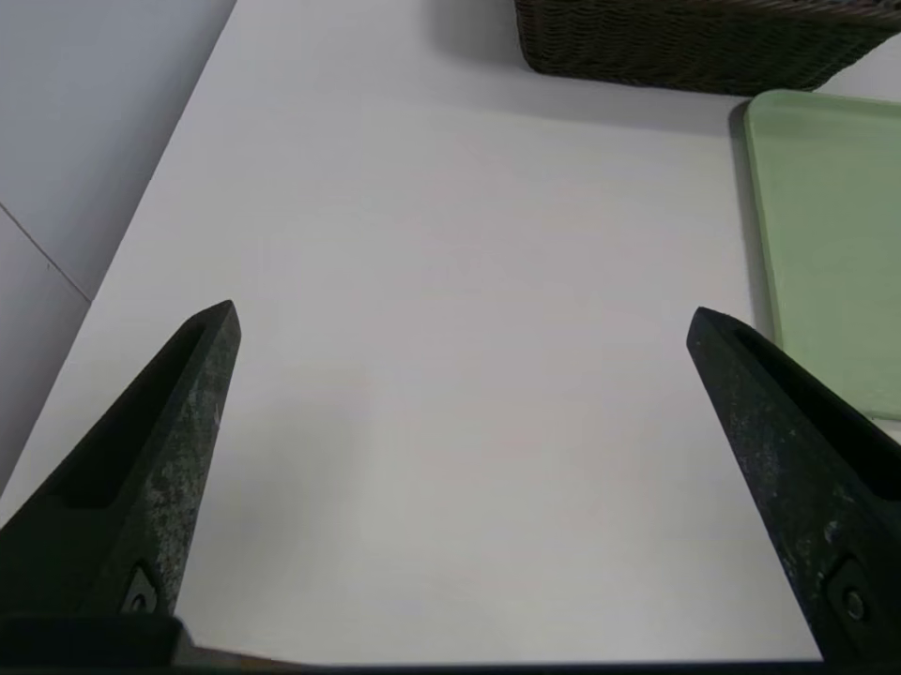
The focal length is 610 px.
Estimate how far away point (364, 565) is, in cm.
30.7
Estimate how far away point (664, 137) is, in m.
0.451
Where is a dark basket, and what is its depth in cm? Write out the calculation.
Position in the image: (744, 48)
Edge pixels: (522, 47), (874, 47)
Span in the image = 874 - 522 = 352 px
Physical span ≈ 23.8 cm
Distance = focal length * physical span / span in the image = 610 * 23.8 / 352 = 41.2 cm
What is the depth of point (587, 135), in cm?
45.2
